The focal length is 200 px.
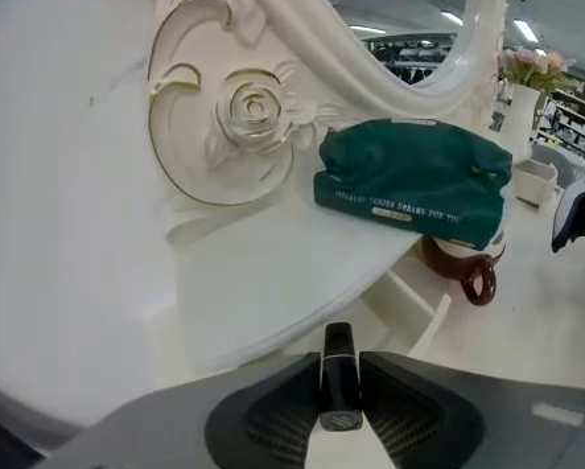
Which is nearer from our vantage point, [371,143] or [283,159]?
[371,143]

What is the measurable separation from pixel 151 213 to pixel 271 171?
0.418 feet

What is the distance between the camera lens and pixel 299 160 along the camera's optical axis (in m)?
0.205

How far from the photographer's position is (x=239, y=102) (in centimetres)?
14.0

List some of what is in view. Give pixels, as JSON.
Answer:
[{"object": "small black lipstick tube", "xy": [338, 371]}]

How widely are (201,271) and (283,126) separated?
0.463ft

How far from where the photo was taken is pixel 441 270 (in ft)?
0.612

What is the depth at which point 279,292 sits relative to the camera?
13.9cm

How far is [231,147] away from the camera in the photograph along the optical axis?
162 millimetres

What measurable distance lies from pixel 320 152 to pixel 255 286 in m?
0.121

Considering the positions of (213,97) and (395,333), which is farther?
(395,333)

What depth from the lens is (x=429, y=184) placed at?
12.0cm

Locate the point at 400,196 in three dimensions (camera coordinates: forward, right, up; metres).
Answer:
(0.136, 0.080, 0.031)

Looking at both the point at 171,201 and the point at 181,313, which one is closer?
the point at 181,313

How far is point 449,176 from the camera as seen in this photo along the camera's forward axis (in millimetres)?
110

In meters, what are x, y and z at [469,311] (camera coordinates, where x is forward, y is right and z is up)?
(0.157, 0.195, -0.083)

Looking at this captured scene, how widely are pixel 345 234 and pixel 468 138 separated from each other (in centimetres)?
12.0

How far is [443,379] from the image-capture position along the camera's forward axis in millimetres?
49
